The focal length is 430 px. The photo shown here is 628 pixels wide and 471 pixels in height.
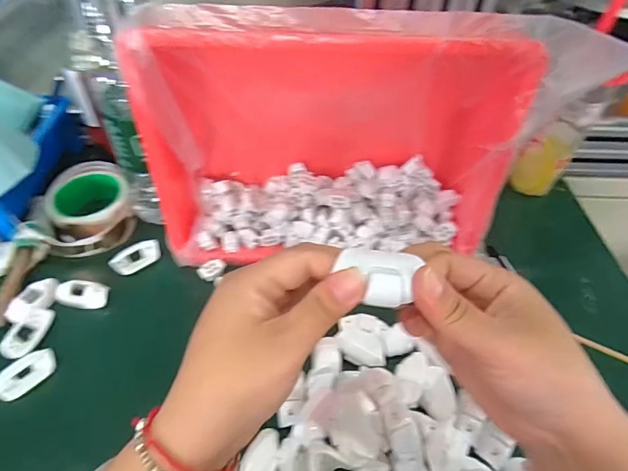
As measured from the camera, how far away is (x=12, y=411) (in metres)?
0.41

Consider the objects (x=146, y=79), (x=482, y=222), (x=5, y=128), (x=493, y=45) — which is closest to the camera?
(x=493, y=45)

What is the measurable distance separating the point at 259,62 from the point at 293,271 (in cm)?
21.4

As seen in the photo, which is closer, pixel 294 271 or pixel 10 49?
pixel 294 271

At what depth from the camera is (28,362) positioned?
0.41 m

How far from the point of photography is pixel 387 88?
395 millimetres

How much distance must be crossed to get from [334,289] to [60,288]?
38.1 centimetres

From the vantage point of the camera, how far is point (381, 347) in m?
0.42

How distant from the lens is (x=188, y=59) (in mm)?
354

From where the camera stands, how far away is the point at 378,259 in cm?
22.0

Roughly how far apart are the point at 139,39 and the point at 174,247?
0.23 meters

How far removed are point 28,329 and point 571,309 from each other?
58.0cm

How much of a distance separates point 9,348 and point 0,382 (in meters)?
0.04

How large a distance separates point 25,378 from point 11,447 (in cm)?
6.8

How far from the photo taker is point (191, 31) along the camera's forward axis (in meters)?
0.33

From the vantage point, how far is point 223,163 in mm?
509

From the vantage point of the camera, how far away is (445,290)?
214mm

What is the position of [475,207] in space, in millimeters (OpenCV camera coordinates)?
(170, -29, 455)

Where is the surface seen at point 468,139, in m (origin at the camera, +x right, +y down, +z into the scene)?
(0.163, -0.101, 0.456)

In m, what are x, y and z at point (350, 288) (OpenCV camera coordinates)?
(0.017, 0.026, 0.208)

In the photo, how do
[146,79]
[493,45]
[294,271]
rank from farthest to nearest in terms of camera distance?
[146,79]
[493,45]
[294,271]

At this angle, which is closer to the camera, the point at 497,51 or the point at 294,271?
the point at 294,271

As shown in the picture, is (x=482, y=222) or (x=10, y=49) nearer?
(x=482, y=222)
